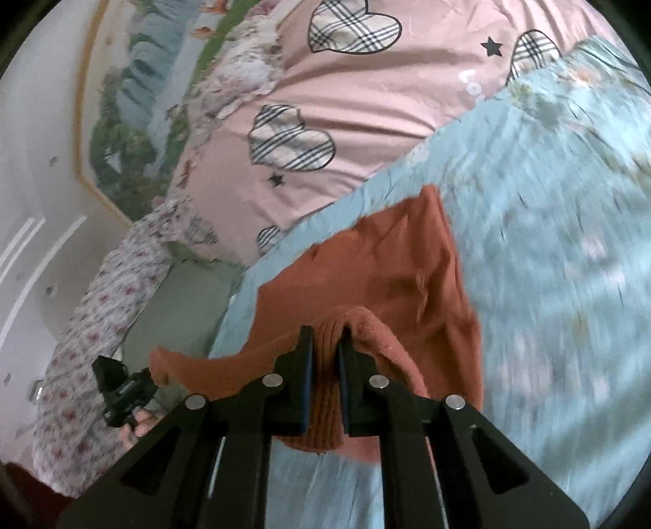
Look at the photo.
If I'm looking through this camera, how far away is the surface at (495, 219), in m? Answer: 0.232 meters or so.
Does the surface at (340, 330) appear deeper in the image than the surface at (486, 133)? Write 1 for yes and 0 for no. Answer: 0
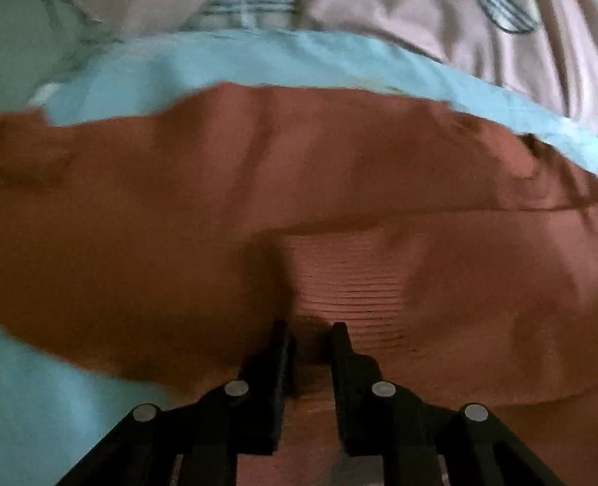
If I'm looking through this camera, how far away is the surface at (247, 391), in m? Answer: 0.078 meters or so.
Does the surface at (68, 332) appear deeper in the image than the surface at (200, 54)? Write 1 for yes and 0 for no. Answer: 0
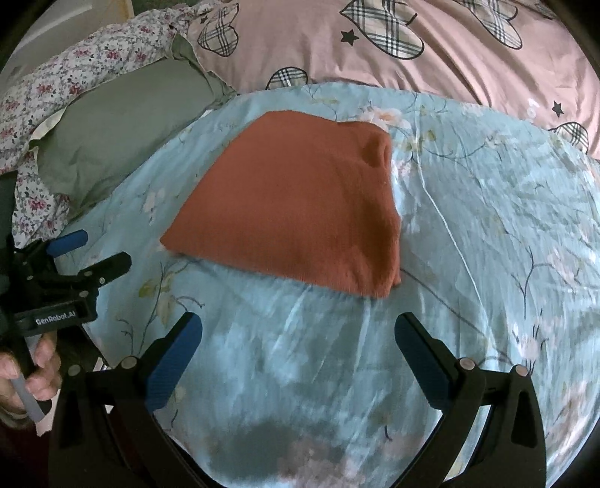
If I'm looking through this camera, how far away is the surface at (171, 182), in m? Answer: 0.370 meters or so.
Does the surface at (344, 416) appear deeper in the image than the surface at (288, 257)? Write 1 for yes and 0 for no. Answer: 0
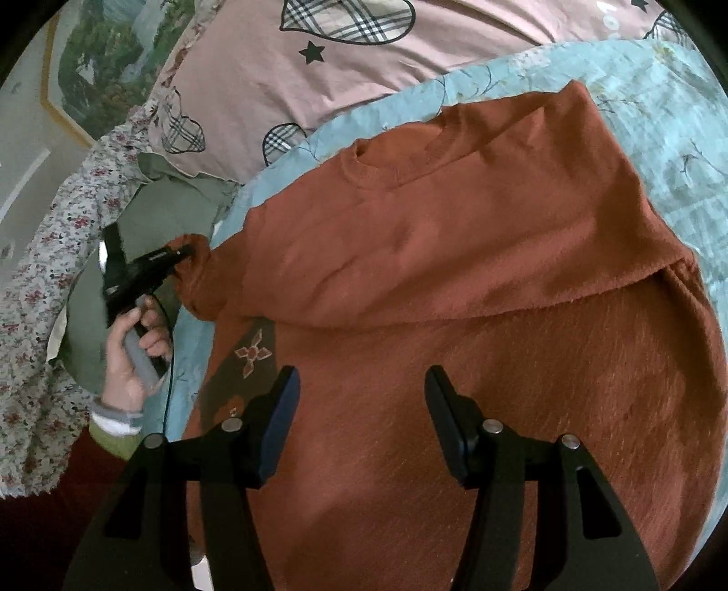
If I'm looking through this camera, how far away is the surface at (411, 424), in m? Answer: 0.157 meters or so.
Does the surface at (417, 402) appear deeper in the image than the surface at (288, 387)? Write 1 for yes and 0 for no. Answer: 1
